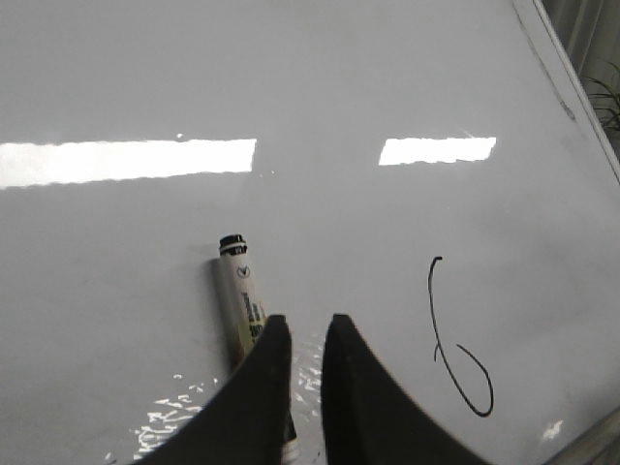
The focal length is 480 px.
more distant of point <546, 34> / point <346, 88>	point <546, 34>
distance from camera to point <470, 342>	33.9 centimeters
camera-to-point <458, 265> distance	36.0 centimeters
distance from camera to point <401, 235>	34.1 centimeters
point <551, 411> camera range	36.0 centimeters
